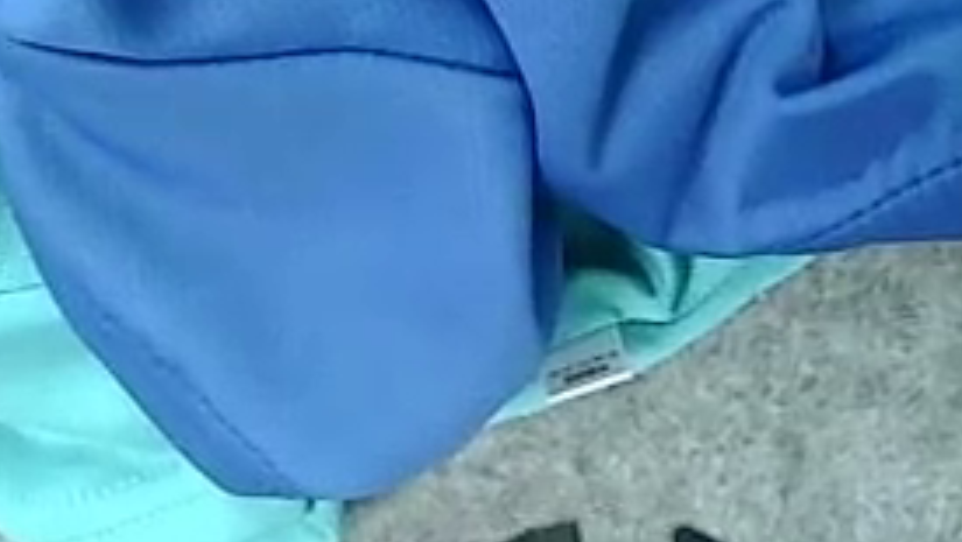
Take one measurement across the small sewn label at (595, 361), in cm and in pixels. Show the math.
True size ≈ 1.3 cm
Endpoints: (544, 382), (625, 350)
Size in the image = √((625 - 544)² + (382 - 350)²) = 87 px
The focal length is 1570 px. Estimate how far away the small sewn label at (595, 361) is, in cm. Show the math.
Distance = focal length × true size / size in the image = 1570 × 1.3 / 87 = 23.5 cm
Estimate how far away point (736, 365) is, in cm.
25.2
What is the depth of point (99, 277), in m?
0.207
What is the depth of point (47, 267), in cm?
20.9
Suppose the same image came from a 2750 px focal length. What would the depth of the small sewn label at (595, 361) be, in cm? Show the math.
Distance = focal length × true size / size in the image = 2750 × 1.3 / 87 = 41.1 cm
